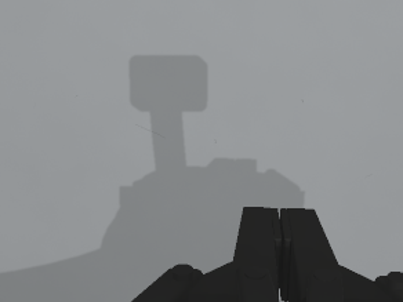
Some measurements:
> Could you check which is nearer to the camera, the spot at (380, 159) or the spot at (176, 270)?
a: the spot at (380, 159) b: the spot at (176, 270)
b
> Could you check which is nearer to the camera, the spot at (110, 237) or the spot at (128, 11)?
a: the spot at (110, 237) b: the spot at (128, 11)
b
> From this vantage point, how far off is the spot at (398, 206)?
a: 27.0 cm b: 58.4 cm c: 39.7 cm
a
